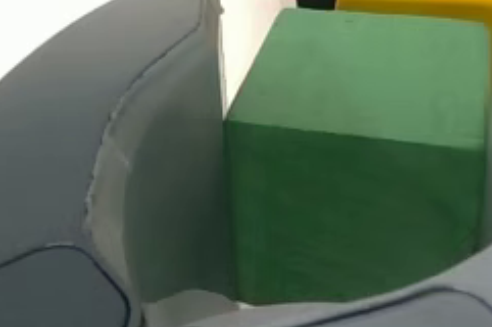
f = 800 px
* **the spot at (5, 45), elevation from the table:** 0.0 cm
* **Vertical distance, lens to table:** 23.7 cm
